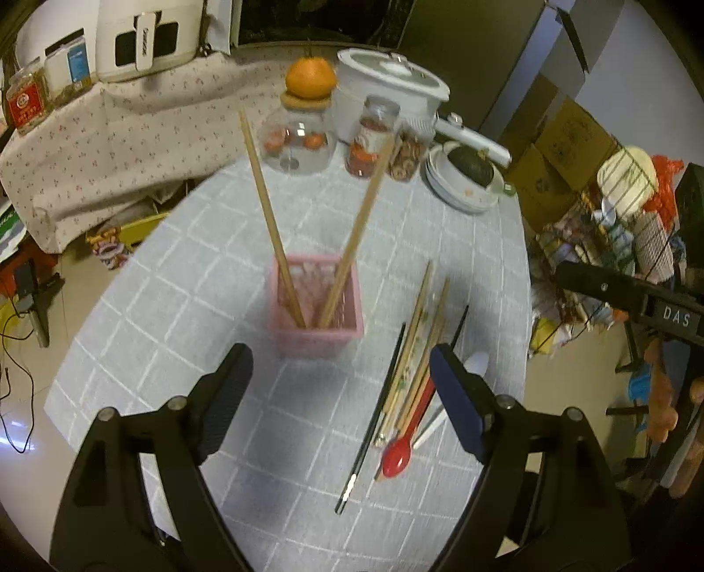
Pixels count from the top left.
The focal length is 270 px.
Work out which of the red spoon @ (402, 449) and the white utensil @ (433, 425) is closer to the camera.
the red spoon
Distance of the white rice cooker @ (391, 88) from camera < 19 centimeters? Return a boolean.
false
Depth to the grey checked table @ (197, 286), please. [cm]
30.3 centimeters
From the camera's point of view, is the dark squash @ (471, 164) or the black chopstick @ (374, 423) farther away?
the dark squash
